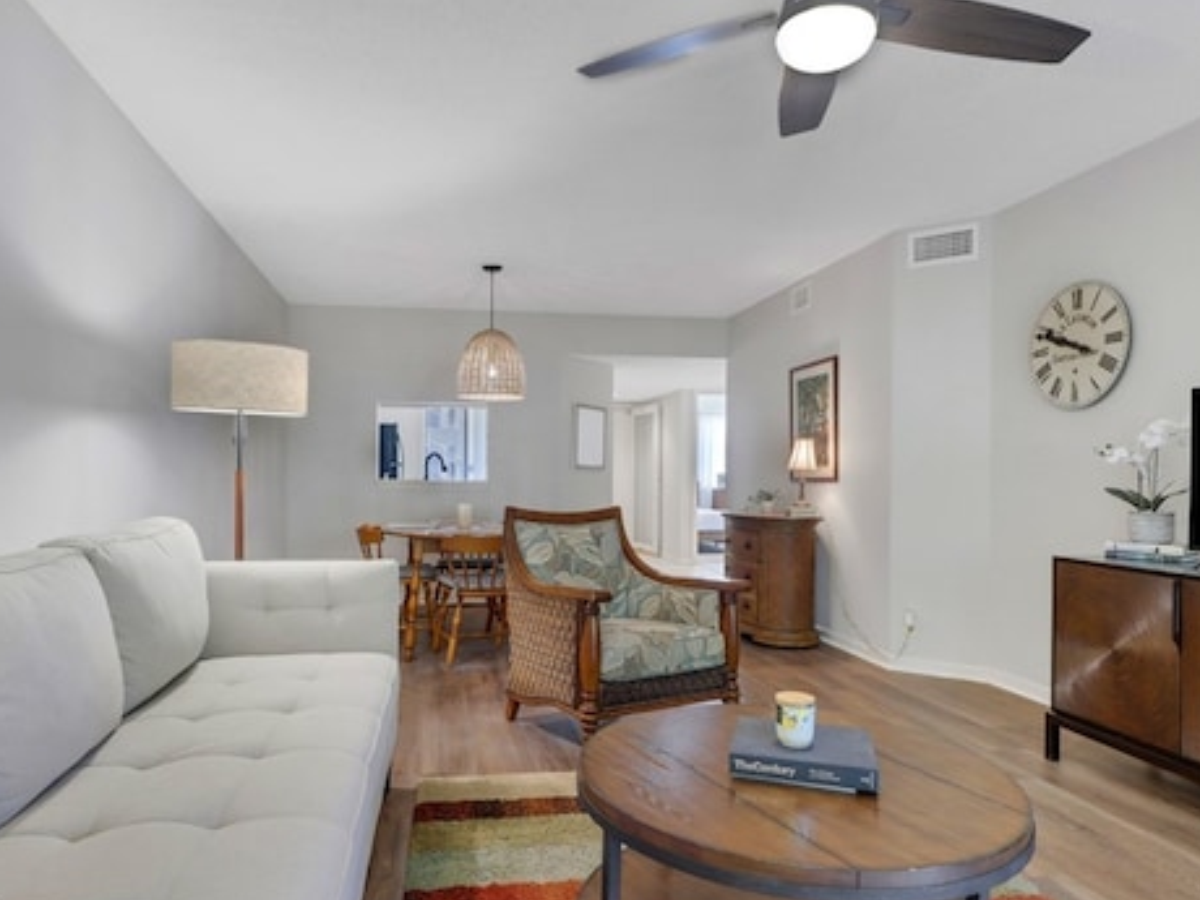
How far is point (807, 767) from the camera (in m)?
1.513
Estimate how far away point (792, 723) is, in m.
1.596
